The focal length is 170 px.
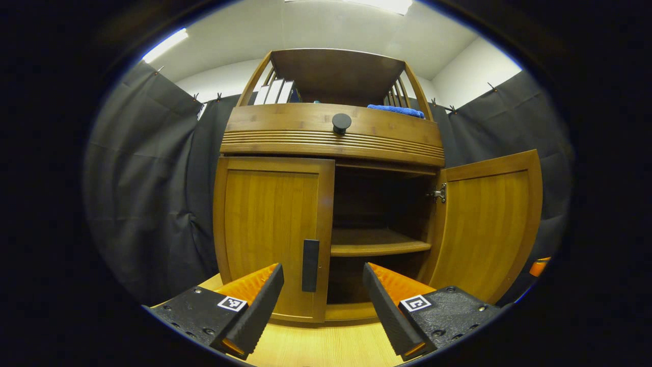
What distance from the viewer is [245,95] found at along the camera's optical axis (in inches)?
15.09

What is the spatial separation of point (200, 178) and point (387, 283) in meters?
1.188

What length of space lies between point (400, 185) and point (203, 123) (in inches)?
53.66

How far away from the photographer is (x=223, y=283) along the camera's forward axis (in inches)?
11.89

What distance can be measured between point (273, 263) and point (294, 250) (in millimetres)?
64

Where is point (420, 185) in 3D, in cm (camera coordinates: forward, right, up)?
(42.8, 28.7, 0.3)

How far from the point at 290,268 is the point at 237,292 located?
27.2cm

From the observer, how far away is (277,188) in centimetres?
33.4

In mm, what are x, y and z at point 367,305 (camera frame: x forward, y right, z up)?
(409, 146, -470)

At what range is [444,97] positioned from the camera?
1.251 m

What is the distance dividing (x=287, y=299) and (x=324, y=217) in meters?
0.269

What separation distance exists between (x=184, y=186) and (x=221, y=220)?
2.753 ft

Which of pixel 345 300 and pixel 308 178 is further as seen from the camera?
pixel 345 300

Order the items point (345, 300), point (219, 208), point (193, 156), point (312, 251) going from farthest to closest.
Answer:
point (193, 156) > point (345, 300) > point (219, 208) > point (312, 251)

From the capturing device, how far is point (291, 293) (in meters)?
0.312

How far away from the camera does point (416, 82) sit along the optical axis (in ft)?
1.264

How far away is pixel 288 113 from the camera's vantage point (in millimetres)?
345

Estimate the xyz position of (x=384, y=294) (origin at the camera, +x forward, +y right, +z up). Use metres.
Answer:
(0.083, 0.041, -0.084)

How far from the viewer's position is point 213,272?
824mm

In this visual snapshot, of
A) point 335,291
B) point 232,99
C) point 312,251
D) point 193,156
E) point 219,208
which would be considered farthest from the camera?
point 232,99

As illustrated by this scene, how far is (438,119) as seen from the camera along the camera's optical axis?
83.8cm

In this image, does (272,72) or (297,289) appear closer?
(297,289)

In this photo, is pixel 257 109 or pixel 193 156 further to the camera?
pixel 193 156
